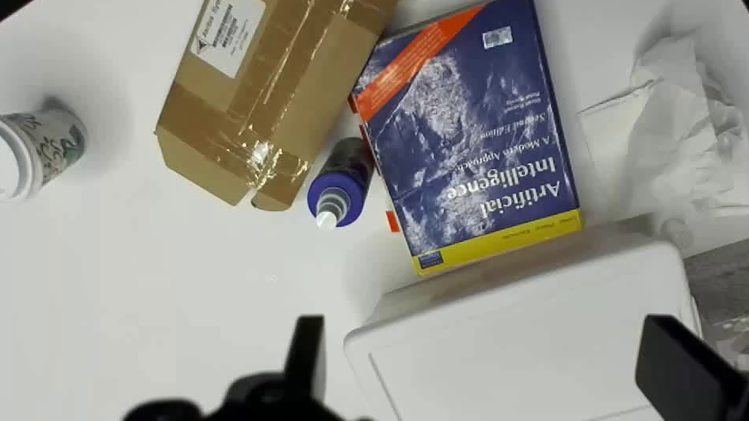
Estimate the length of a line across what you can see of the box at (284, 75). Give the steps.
Real size ≈ 16.0 cm
Edges: (194, 29), (342, 106)
Size in the image = √((342 - 194)² + (106 - 29)²) = 167 px
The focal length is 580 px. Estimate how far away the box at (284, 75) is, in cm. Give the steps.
Distance from the camera = focal length × real size / size in the image = 580 × 16.0 / 167 = 55.6 cm
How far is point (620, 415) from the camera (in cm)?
59.3
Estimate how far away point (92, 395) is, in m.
0.83
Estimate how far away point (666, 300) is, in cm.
53.4
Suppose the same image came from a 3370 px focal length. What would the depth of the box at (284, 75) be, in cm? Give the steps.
Distance from the camera = focal length × real size / size in the image = 3370 × 16.0 / 167 = 322.9 cm
